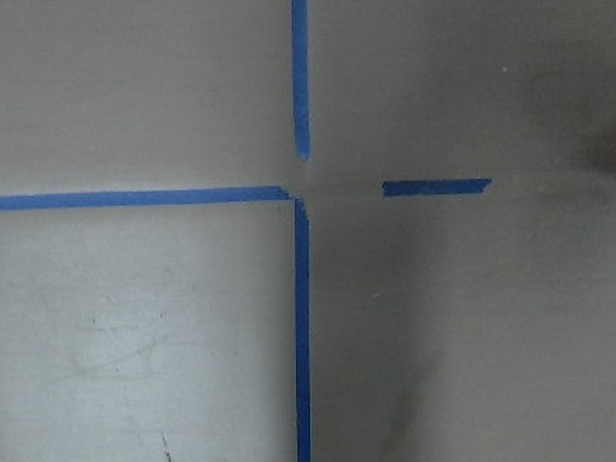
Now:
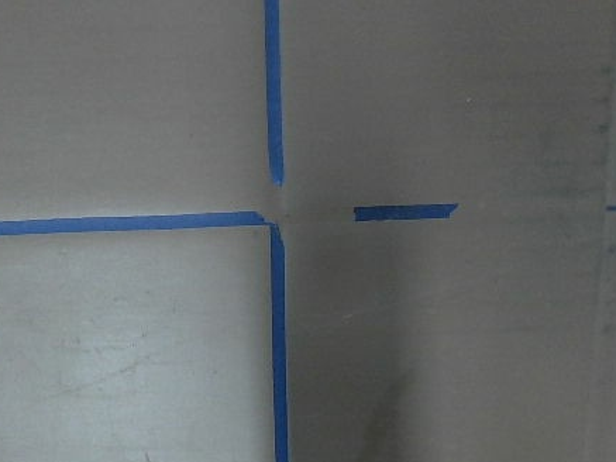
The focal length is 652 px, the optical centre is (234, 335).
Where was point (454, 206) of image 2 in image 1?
[488, 181]
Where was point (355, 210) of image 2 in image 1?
[384, 185]
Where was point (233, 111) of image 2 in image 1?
[257, 80]
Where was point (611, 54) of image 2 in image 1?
out of view
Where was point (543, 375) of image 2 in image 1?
[577, 359]
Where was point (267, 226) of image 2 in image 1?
[291, 201]
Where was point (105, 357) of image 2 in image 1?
[121, 336]
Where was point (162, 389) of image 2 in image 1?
[180, 371]
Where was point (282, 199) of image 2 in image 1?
[307, 172]
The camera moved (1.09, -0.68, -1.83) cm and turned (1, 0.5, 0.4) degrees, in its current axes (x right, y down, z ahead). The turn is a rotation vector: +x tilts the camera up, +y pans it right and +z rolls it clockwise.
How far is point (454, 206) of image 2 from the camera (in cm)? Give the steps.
Same point in image 1: (488, 181)
Lens distortion: small
Without the rotation = (488, 181) rotated by (-1, -0.5, -0.4) degrees = (479, 192)
Disparity in x = 479 − 454 = 25 px
Pixels from centre = 479 − 234 = 245 px
Depth = (focal length × move right − pixels from centre × move ahead) ÷ disparity = (652 × 1.09 − 245 × (-1.83)) ÷ 25 = (710.68 − (-448.35)) ÷ 25 = 1159.03 ÷ 25 = 46.4 cm
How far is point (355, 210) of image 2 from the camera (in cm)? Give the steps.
Same point in image 1: (384, 185)
Lens distortion: small
Without the rotation = (384, 185) rotated by (-1, -0.5, -0.4) degrees = (376, 196)
Disparity in x = 376 − 355 = 21 px
Pixels from centre = 376 − 234 = 142 px
Depth = (focal length × move right − pixels from centre × move ahead) ÷ disparity = (652 × 1.09 − 142 × (-1.83)) ÷ 21 = (710.68 − (-259.86)) ÷ 21 = 970.54 ÷ 21 = 46.2 cm
